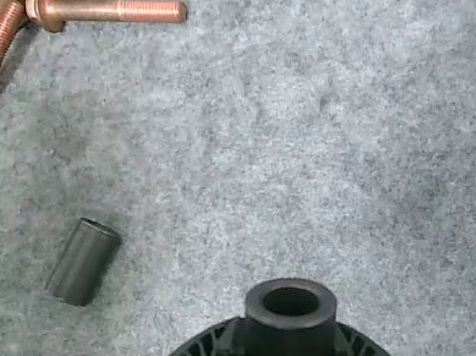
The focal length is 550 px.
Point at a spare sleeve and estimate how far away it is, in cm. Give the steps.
Position in the image: (82, 262)
Edge pixels: (64, 301), (102, 225)
Size in pixels = √((102 - 64)² + (301 - 225)²) = 85 px
True size ≈ 3.6 cm
Depth = focal length · true size / size in pixels = 550 · 3.6 / 85 = 23.3 cm
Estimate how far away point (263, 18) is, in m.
0.239
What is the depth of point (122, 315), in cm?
23.9
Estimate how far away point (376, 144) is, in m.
0.220
